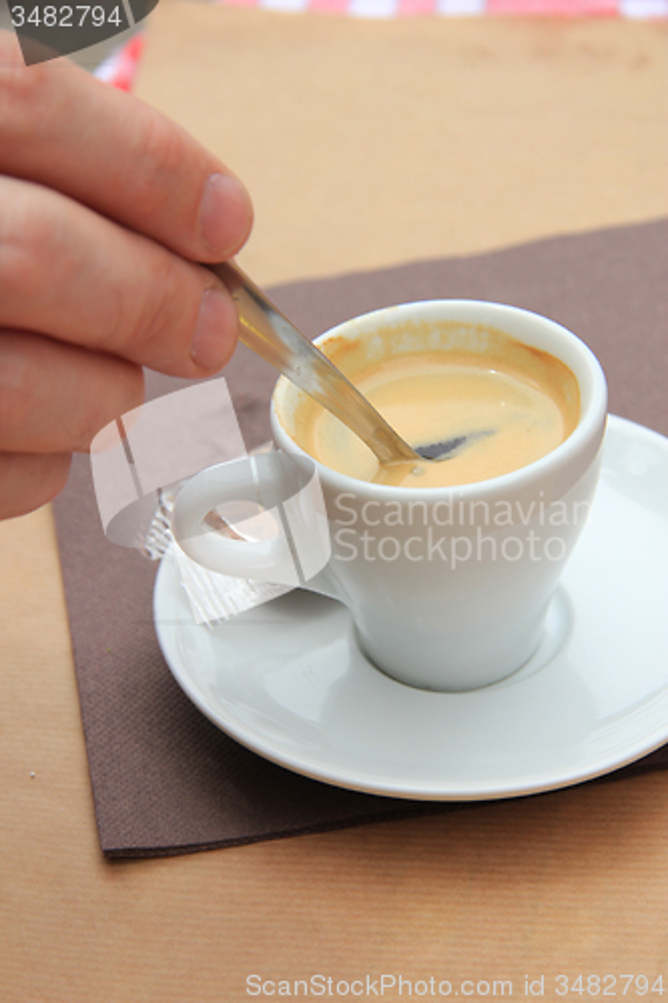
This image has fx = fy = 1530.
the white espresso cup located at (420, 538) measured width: 7.4 centimeters
